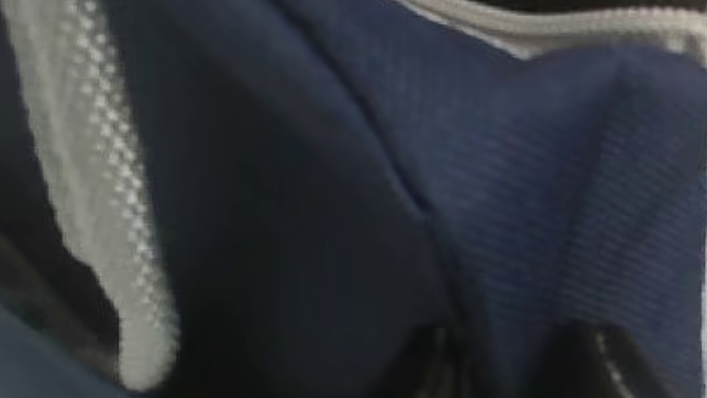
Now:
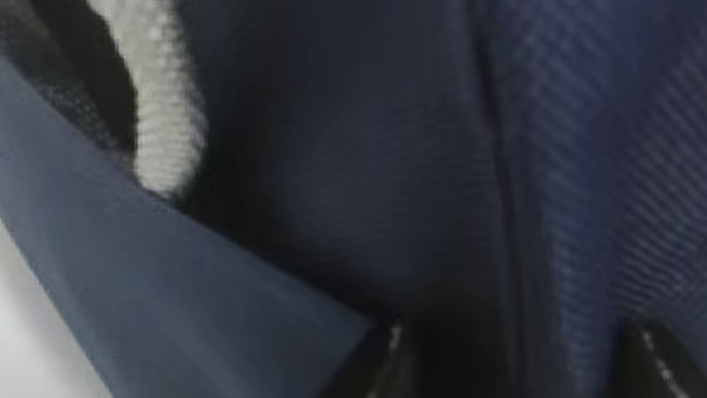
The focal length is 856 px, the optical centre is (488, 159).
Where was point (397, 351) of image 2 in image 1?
on the gripper
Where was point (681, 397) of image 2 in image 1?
on the gripper
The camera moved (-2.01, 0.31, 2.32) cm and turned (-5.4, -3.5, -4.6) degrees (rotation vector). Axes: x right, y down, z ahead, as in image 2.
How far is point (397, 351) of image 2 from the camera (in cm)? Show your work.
In image 1: it moves with the camera, so can't triangulate
Estimated depth ≈ 10.5 cm
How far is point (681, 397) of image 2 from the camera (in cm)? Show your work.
In image 1: it moves with the camera, so can't triangulate
Estimated depth ≈ 9.4 cm
